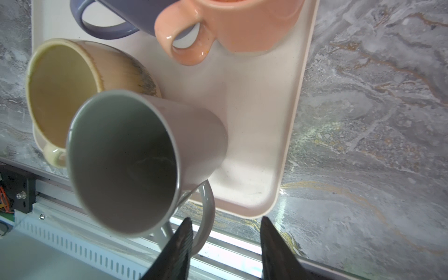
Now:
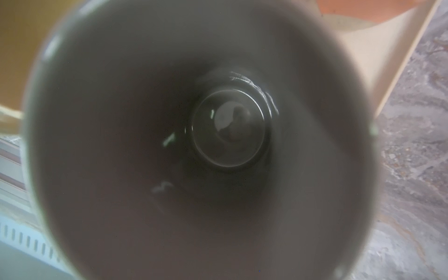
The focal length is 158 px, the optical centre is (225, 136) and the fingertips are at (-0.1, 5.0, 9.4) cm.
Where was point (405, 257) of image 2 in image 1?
[368, 223]
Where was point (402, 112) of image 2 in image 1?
[324, 100]
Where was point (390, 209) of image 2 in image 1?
[340, 181]
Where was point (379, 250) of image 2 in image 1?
[342, 220]
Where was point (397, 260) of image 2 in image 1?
[362, 227]
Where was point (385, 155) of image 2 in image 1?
[322, 136]
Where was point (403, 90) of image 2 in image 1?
[319, 84]
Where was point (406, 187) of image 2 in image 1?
[347, 160]
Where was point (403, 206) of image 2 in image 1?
[350, 176]
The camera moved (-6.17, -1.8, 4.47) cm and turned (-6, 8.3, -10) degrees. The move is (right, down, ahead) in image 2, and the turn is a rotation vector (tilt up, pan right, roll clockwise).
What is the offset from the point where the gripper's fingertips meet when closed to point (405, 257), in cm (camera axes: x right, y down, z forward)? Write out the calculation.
Match in image 1: (368, 223)
Lens distortion: small
Corrected for the turn = (368, 223) rotated by (6, -8.3, 10) degrees = (312, 213)
Parallax in x = 312 − 405 = -93 px
Pixels from centre = 312 − 225 = 87 px
Depth = (focal length × move right − pixels from centre × move ahead) ÷ parallax = (158 × (-6.17) − 87 × 4.47) ÷ (-93) = (-974.86 − 388.89) ÷ (-93) = -1363.75 ÷ (-93) = 14.7 cm
Right of the camera ≈ 16.8 cm
Down from the camera ≈ 10.7 cm
Offset = (right, down, depth) − fingertips = (16.8, 10.7, 14.7) − (-0.1, 5.0, 9.4) = (16.9, 5.7, 5.3) cm
If I closed now, would that point be between the fingertips? no
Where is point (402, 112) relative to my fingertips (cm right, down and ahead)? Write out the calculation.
Match in image 1: (324, 100)
Lens distortion: small
Corrected for the turn = (324, 100) rotated by (6, -8.3, 10) degrees = (302, 101)
Parallax in x = 302 − 402 = -100 px
Pixels from centre = 302 − 225 = 77 px
Depth = (focal length × move right − pixels from centre × move ahead) ÷ parallax = (158 × (-6.17) − 77 × 4.47) ÷ (-100) = (-974.86 − 344.19) ÷ (-100) = -1319.05 ÷ (-100) = 13.2 cm
Right of the camera ≈ 14.9 cm
Down from the camera ≈ -1.9 cm
Offset = (right, down, depth) − fingertips = (14.9, -1.9, 13.2) − (-0.1, 5.0, 9.4) = (15.0, -6.9, 3.8) cm
If I closed now, would that point be between the fingertips? no
